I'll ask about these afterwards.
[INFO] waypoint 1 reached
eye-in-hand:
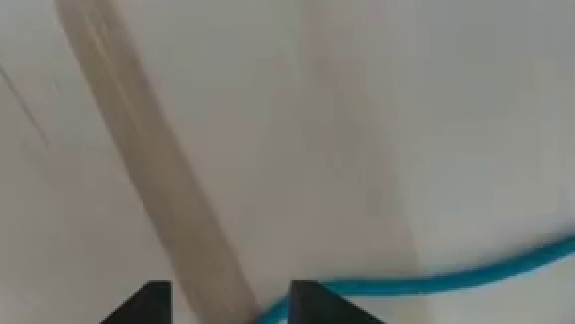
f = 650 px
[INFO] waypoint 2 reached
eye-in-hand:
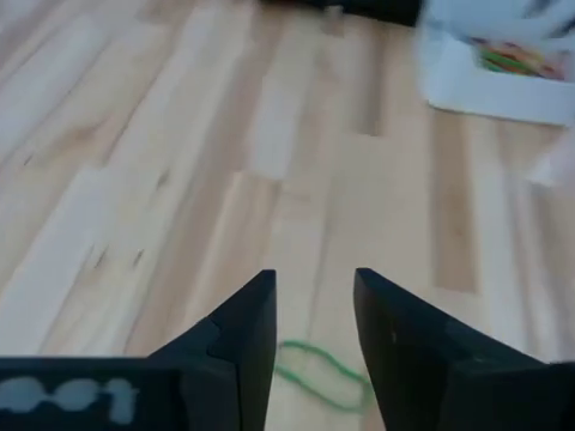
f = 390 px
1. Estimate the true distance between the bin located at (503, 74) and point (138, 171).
Approx. 36.8 cm.
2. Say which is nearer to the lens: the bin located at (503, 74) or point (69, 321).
Point (69, 321).
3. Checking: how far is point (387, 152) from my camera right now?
Approx. 38.8 cm.
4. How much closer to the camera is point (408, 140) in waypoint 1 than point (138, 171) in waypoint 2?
22.1 cm.
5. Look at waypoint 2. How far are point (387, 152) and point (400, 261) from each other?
Approx. 12.0 cm.
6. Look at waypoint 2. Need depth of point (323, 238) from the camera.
Approx. 32.7 cm.
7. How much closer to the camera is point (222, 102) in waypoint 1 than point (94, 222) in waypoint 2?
20.1 cm.
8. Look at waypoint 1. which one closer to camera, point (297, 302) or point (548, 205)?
Point (297, 302).
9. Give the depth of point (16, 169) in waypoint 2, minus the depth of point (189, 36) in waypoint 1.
22.5 cm.
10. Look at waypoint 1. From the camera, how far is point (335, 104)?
Approx. 11.5 cm.
